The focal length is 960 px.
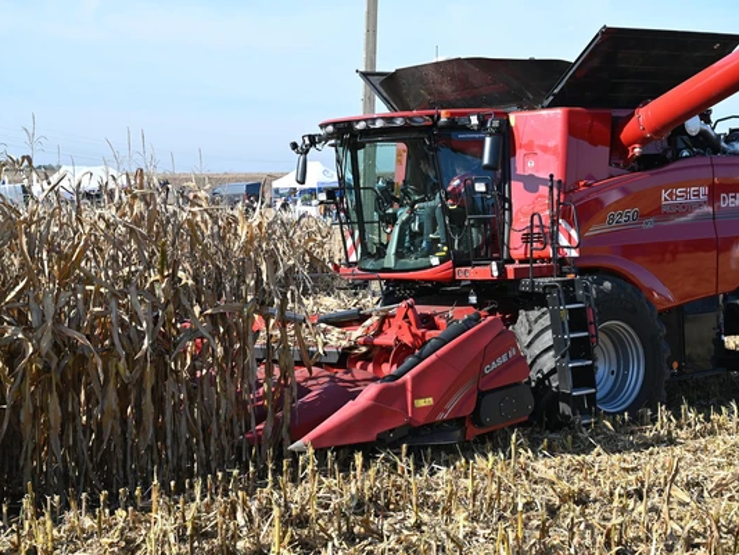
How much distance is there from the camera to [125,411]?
4.31 m

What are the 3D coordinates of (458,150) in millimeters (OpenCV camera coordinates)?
(564, -806, 6071)

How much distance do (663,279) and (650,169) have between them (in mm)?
734

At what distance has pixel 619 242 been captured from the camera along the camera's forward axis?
6.12 metres

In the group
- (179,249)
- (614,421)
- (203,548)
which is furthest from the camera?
(614,421)

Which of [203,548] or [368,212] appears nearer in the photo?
[203,548]

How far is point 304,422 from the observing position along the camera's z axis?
4720mm

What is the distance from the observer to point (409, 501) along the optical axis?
155 inches

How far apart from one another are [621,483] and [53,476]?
2443 millimetres

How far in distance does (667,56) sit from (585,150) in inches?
35.2

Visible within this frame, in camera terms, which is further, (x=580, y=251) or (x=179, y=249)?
(x=580, y=251)

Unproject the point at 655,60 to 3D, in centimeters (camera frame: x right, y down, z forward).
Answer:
(188, -143, 628)

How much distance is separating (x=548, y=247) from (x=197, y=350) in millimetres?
2404

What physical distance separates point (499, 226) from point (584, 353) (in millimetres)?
996

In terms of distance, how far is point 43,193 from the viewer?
4152 mm

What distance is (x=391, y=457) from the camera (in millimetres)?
4496

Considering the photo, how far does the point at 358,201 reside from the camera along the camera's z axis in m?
6.59

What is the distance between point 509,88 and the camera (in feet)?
21.6

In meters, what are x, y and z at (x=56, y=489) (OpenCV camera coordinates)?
(-1.35, 0.91, 4.13)

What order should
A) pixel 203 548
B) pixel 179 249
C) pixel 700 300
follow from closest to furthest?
1. pixel 203 548
2. pixel 179 249
3. pixel 700 300

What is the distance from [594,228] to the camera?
6.02m

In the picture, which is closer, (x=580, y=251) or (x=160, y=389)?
(x=160, y=389)

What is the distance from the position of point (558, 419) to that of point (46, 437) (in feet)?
9.17
